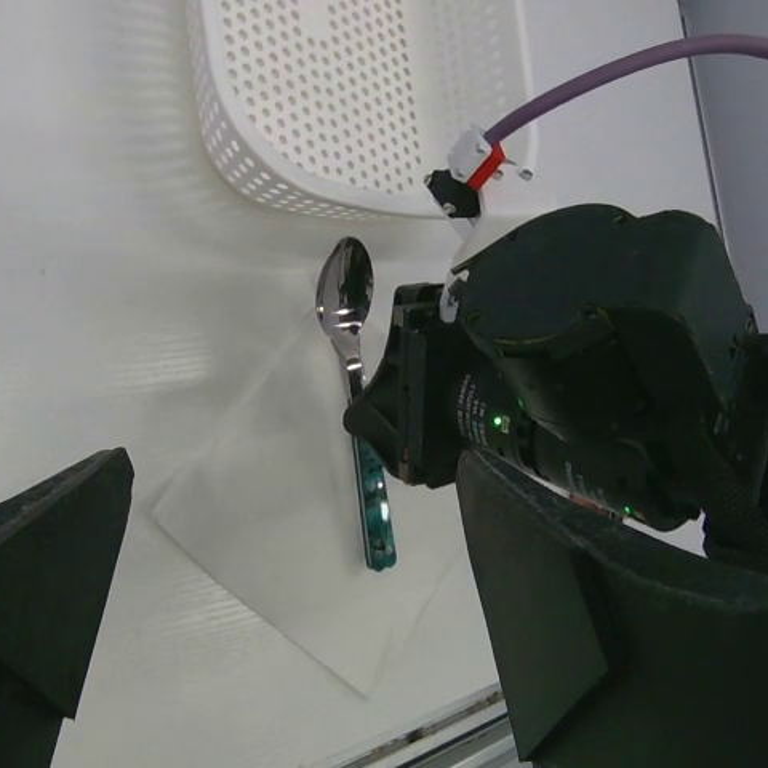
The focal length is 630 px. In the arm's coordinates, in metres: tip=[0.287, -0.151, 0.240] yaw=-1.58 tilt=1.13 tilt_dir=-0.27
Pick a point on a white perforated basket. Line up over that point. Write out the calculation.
White perforated basket: pixel (333, 100)
Where the gripper would land: (111, 486)
Gap right in the picture: about 0.137 m
Gap up in the picture: about 0.277 m
Picture right, in the arm's axes = (cos(yaw), sin(yaw)) = (cos(-1.58), sin(-1.58)) = (-0.009, -1.000)
Picture up, in the arm's axes = (-sin(yaw), cos(yaw)) = (1.000, -0.009)
Move = gap right * picture right + gap up * picture up = 0.137 * (-0.009, -1.000) + 0.277 * (1.000, -0.009) = (0.276, -0.139) m
Target = tip + move = (0.287, -0.151) + (0.276, -0.139) = (0.563, -0.290) m
Distance to move = sqrt(0.276^2 + (-0.139)^2) = 0.309 m
Lined up already (within 0.02 m)? 0.309 >= 0.02, so no
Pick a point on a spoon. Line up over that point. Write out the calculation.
Spoon: pixel (348, 276)
Where the gripper would land: (111, 486)
Gap right in the picture: about 0.135 m
Gap up in the picture: about 0.136 m
Picture right, in the arm's axes = (cos(yaw), sin(yaw)) = (cos(-1.58), sin(-1.58)) = (-0.009, -1.000)
Picture up, in the arm's axes = (-sin(yaw), cos(yaw)) = (1.000, -0.009)
Move = gap right * picture right + gap up * picture up = 0.135 * (-0.009, -1.000) + 0.136 * (1.000, -0.009) = (0.135, -0.136) m
Target = tip + move = (0.287, -0.151) + (0.135, -0.136) = (0.422, -0.287) m
Distance to move = sqrt(0.135^2 + (-0.136)^2) = 0.192 m
Lined up already (within 0.02 m)? 0.192 >= 0.02, so no
